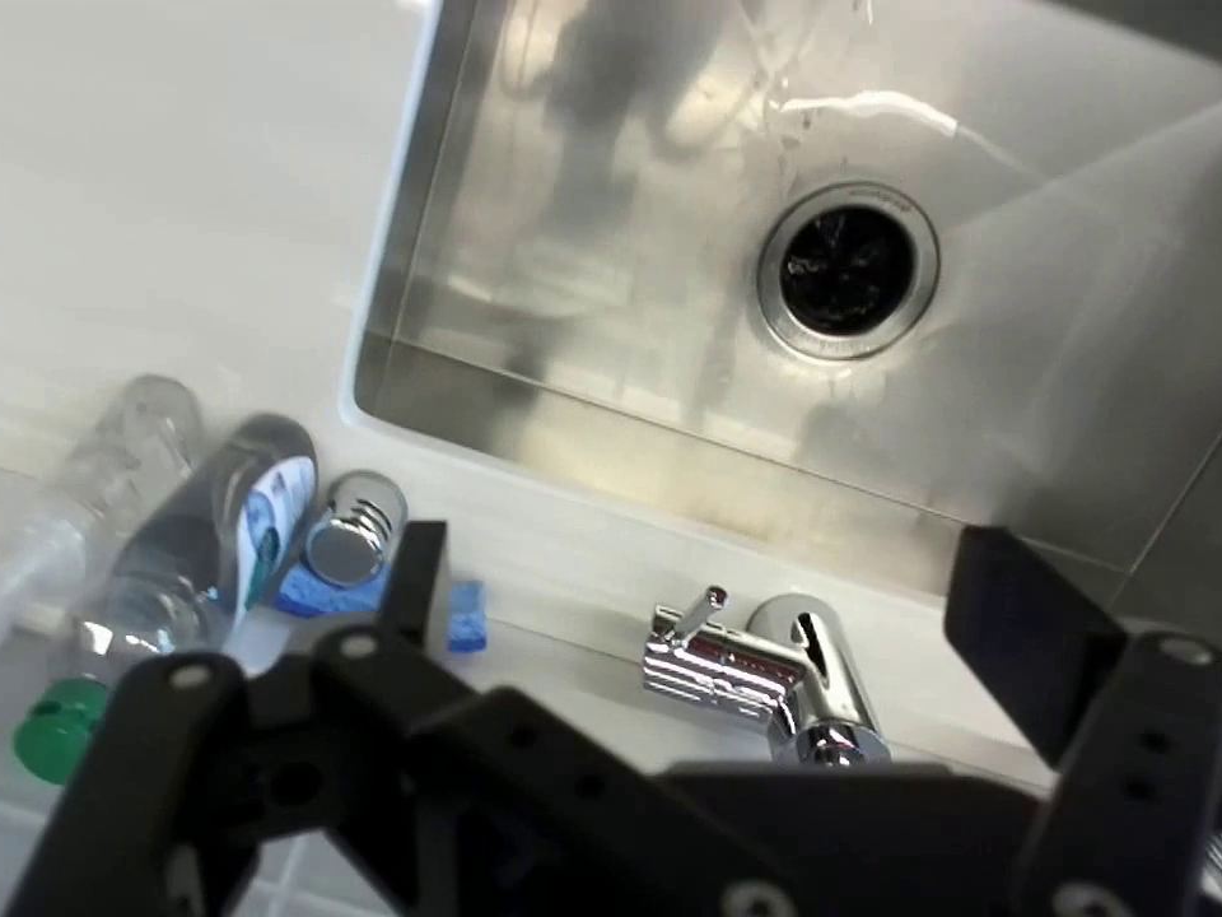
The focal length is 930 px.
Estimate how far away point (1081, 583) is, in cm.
69.4
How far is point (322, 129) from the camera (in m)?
0.447
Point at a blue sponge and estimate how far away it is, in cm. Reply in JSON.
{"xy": [312, 600], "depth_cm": 47.2}
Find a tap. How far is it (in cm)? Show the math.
Position in the image: (770, 673)
Opposite edges: (643, 665), (860, 685)
Apparent span = √((860 − 643)² + (685 − 665)²) = 218 px
Physical span ≈ 11.1 cm
Distance from the camera = focal length × physical span ÷ apparent span = 930 × 11.1 ÷ 218 = 47.4 cm
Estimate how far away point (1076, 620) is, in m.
0.126
